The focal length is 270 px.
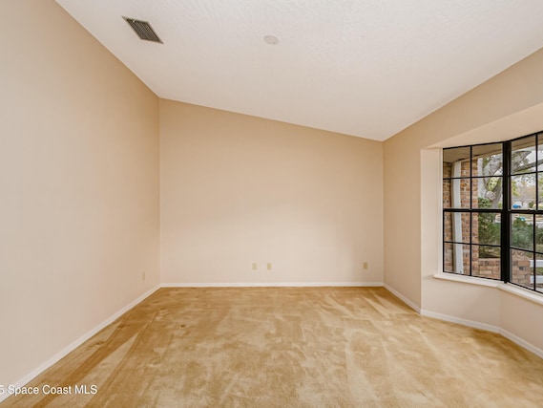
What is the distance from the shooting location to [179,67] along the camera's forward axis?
10.4 feet

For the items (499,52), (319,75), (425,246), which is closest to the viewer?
(499,52)

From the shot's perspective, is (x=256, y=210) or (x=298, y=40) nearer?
(x=298, y=40)

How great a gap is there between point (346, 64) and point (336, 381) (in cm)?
267

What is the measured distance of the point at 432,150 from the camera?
3353mm

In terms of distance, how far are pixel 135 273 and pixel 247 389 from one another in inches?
97.7

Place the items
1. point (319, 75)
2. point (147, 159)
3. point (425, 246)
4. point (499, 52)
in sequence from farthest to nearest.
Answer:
1. point (147, 159)
2. point (425, 246)
3. point (319, 75)
4. point (499, 52)

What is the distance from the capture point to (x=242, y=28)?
219cm

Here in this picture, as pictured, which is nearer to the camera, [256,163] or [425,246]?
[425,246]

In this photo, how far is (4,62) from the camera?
1938 millimetres

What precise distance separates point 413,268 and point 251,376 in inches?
99.6

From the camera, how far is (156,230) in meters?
4.43

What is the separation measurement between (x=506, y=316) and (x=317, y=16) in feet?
11.0

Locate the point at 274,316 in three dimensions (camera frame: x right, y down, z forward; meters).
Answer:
(0.04, 1.39, 3.33)

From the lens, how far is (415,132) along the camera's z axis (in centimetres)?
351

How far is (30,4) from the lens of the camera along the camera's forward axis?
213 centimetres

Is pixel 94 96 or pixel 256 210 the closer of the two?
pixel 94 96

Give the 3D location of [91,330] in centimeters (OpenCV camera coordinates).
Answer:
(-188, 131, 283)

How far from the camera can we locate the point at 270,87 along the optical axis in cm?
325

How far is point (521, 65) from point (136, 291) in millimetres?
4783

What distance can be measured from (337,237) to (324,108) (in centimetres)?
215

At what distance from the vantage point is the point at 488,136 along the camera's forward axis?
2.77 m

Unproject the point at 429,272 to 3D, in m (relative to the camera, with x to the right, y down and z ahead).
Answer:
(1.98, 0.86, 3.34)
